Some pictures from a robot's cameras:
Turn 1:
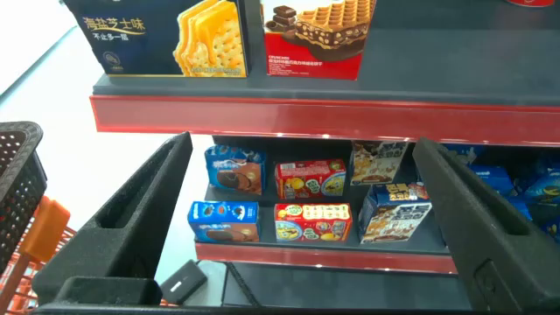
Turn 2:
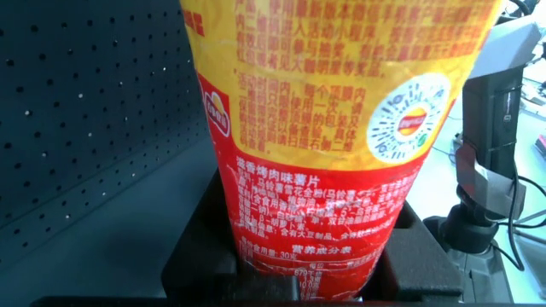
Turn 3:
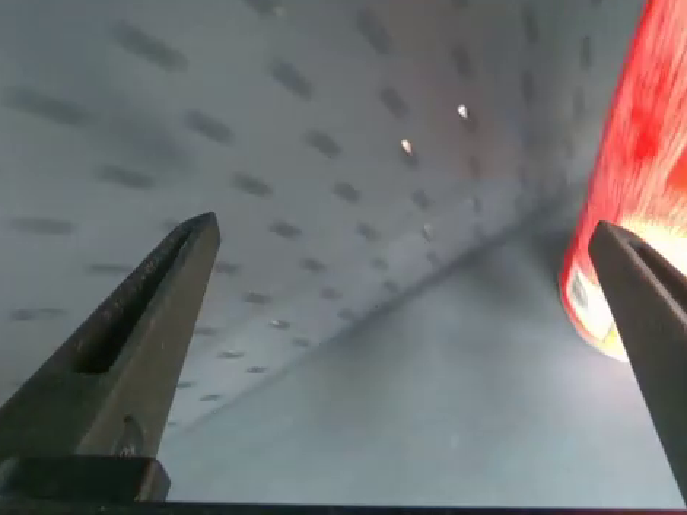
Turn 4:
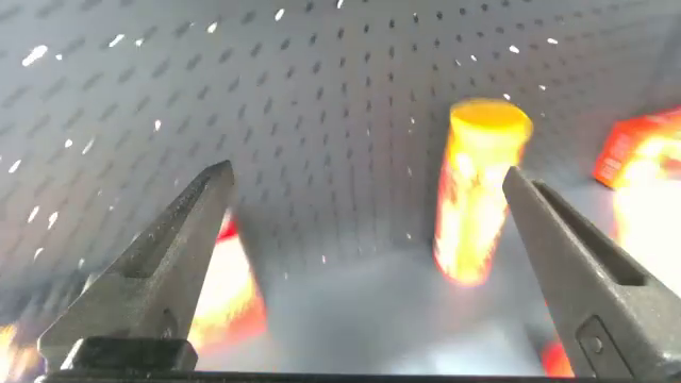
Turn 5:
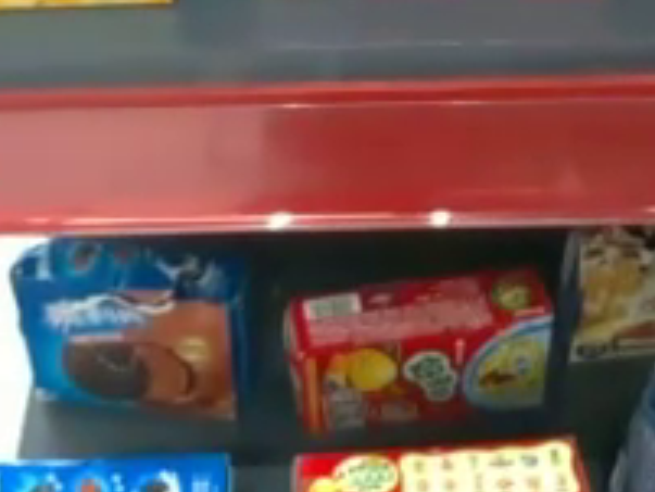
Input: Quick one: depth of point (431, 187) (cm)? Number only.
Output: 28.5
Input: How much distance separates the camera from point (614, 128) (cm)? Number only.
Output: 27.7
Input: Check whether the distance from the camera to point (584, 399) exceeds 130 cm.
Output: nope
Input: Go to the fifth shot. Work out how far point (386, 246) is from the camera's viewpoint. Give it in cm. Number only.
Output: 61.5
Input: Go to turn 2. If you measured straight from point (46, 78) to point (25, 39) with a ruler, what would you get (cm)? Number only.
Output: 3.7
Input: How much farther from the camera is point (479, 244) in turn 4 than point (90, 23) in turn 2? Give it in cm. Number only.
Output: 12.0
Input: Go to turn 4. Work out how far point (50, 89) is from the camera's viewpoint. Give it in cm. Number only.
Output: 27.0
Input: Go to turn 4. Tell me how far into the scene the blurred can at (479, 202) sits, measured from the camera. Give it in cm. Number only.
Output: 36.1
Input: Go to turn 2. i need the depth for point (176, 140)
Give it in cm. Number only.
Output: 46.9
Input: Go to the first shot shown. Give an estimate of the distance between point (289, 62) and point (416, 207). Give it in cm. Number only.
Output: 34.1
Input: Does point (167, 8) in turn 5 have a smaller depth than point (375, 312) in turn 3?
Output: nope
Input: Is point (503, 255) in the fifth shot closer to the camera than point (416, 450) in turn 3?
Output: nope
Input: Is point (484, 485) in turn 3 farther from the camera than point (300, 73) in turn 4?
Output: nope
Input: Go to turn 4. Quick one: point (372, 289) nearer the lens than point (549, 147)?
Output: yep
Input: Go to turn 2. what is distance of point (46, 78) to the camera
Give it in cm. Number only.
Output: 25.9
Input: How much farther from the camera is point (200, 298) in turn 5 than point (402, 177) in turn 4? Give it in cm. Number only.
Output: 14.7
